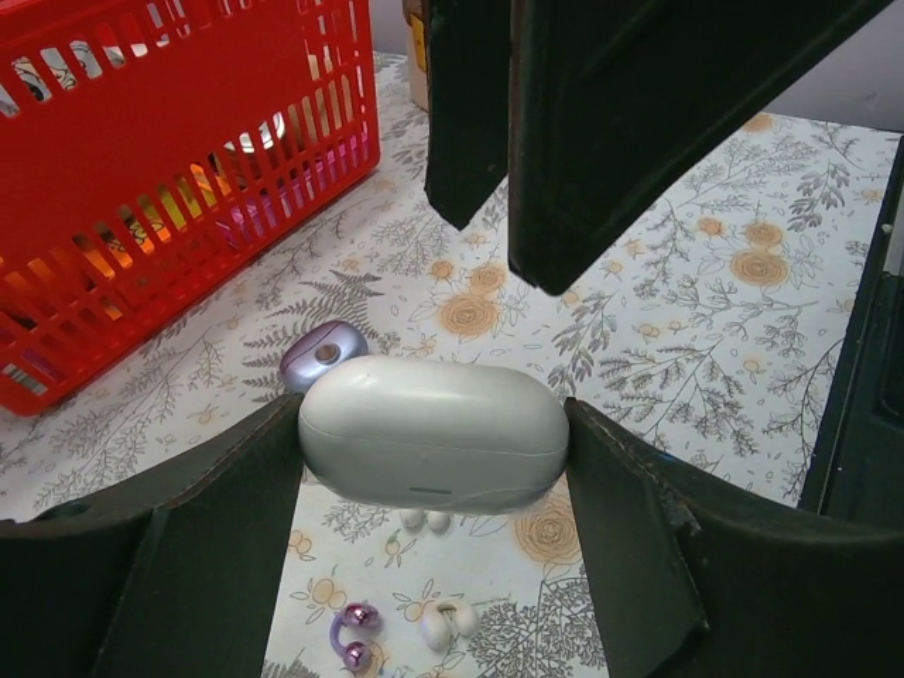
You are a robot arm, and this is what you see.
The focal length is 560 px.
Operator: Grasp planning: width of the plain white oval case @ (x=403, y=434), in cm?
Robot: 3.5
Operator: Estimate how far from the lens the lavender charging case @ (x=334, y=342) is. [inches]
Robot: 14.9
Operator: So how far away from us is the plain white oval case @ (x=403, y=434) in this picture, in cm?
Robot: 12.5
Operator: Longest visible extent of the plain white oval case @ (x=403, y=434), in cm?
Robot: 6.4
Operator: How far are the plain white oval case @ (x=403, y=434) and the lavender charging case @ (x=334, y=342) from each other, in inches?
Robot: 10.3
